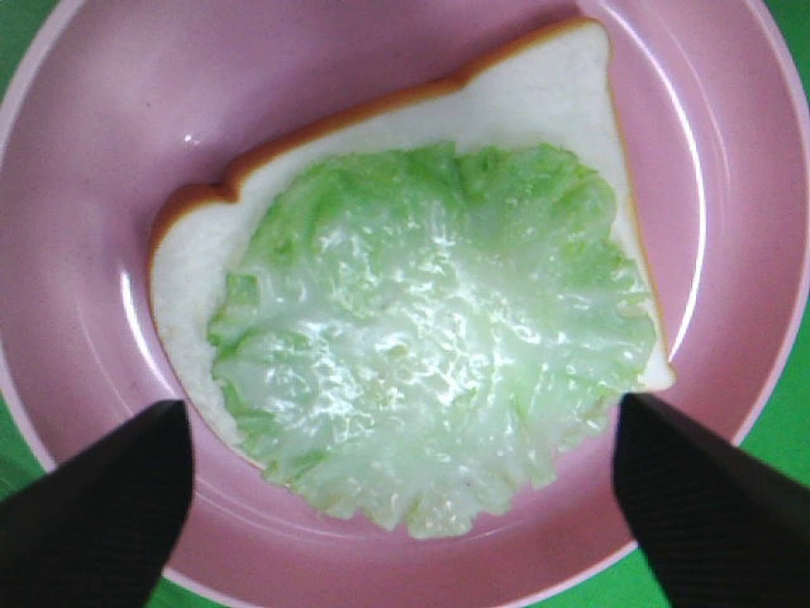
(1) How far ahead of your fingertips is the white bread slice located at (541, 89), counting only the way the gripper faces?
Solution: 5.5 cm
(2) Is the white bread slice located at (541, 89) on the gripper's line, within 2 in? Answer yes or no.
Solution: No
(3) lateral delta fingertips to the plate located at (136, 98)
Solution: 6.2 cm to the left
